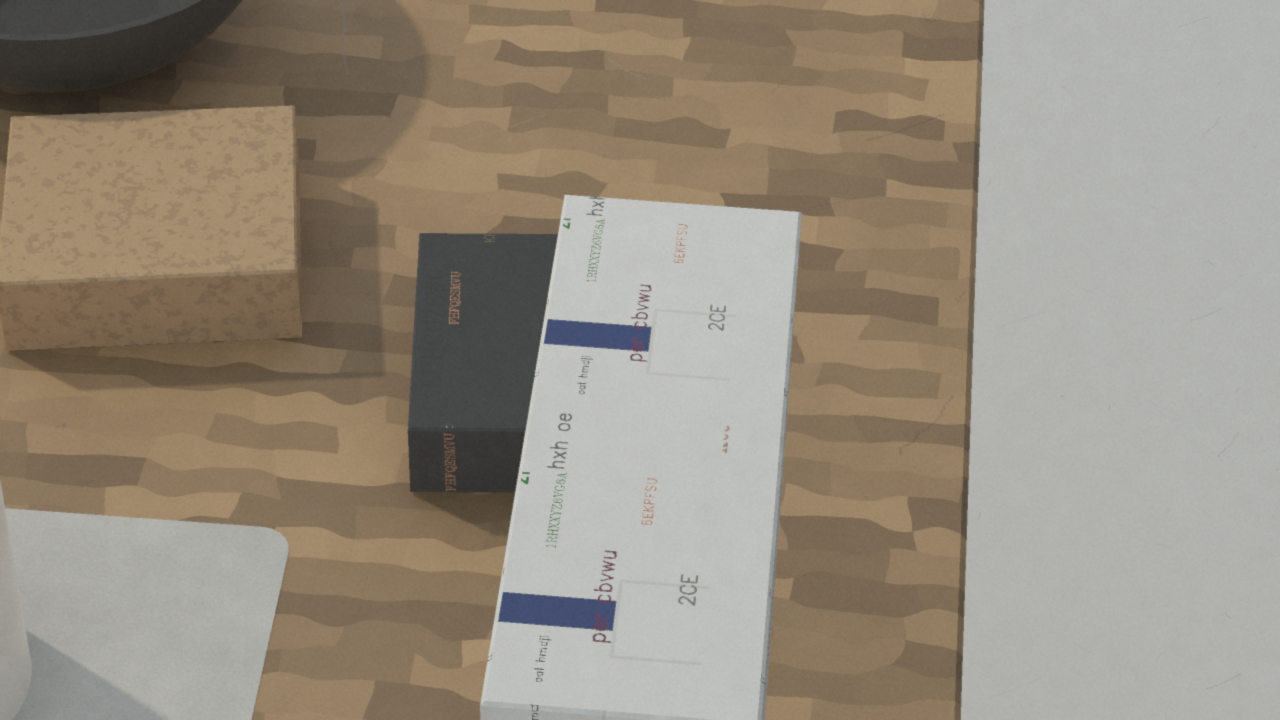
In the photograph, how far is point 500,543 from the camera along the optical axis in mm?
935

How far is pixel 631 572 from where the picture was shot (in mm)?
664

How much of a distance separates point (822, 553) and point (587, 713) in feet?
1.002

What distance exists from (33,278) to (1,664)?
0.506 ft

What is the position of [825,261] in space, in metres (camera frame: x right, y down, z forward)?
(0.061, -0.032, 1.030)

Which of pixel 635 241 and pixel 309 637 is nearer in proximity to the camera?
pixel 635 241

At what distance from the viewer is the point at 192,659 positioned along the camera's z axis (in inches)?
35.38

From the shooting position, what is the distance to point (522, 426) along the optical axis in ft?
3.058

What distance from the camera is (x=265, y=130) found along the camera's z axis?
1028mm

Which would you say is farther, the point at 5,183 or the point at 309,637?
the point at 5,183

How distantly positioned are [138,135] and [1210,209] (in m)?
1.403

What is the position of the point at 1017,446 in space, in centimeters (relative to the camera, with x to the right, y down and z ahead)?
(25.4, 5.8, 211.7)

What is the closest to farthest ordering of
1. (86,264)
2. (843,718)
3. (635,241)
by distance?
(635,241) → (843,718) → (86,264)

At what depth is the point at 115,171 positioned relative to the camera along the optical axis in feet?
3.317

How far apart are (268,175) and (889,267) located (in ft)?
0.669

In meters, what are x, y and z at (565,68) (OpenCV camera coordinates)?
(-0.026, -0.102, 1.102)

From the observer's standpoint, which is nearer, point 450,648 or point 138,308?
point 450,648

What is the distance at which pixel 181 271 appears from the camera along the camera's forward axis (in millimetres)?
977

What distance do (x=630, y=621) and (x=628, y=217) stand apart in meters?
0.129

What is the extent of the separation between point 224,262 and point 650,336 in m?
0.295

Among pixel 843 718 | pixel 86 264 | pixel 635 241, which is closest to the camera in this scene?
pixel 635 241

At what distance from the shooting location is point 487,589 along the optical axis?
3.022ft

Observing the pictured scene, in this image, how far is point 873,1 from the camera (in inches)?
44.65
